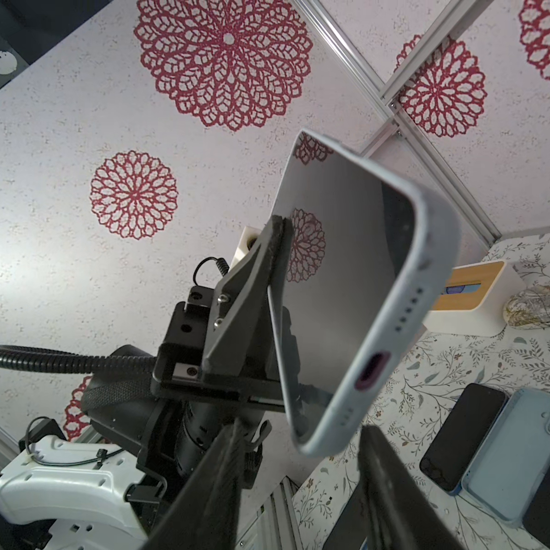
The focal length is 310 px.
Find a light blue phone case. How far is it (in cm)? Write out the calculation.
Pixel: (502, 480)
Edge pixels: (486, 510), (545, 392)
Span in the image = sqrt((545 - 486)**2 + (510 - 392)**2) = 132 px
Actual span ~ 15.2 cm
Depth = focal length * actual span / span in the image = 310 * 15.2 / 132 = 35.7 cm
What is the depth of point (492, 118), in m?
0.587
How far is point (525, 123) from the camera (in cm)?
54.8
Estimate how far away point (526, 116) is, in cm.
53.9
